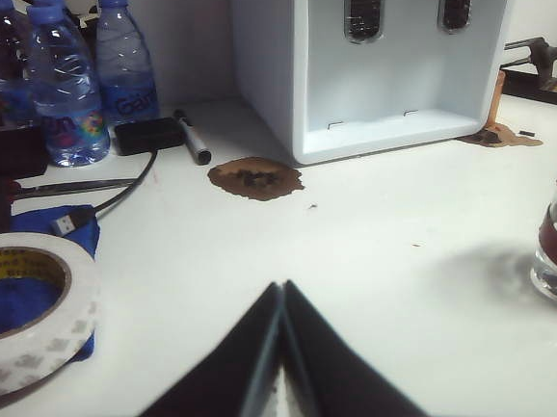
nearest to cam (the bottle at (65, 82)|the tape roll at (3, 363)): tape roll
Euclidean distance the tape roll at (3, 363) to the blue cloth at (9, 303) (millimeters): 47
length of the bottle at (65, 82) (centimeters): 16.2
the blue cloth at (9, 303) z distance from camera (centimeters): 27.2
